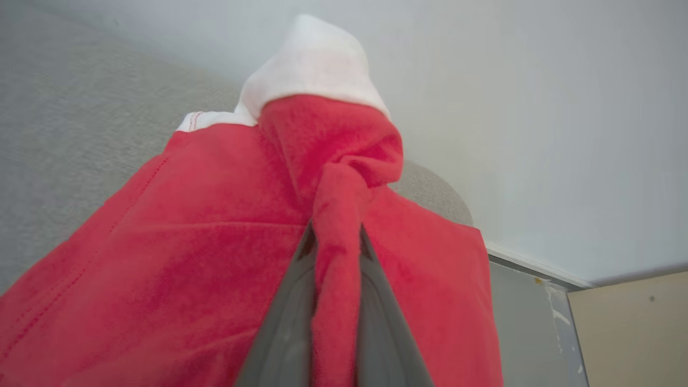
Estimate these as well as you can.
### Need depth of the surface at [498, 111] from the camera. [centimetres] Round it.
36

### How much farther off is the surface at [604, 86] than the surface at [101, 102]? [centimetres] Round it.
13

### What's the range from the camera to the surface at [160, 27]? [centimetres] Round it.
32

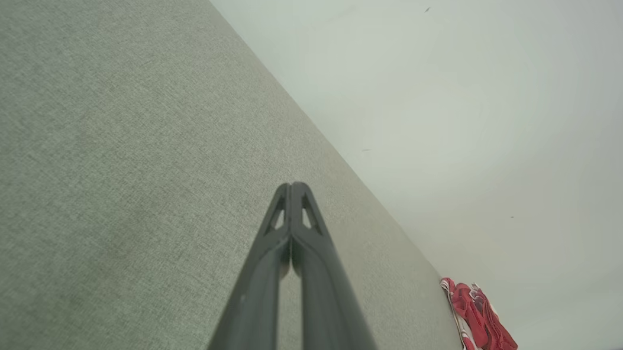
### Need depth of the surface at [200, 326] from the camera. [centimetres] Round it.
18

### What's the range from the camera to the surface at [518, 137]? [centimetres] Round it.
67

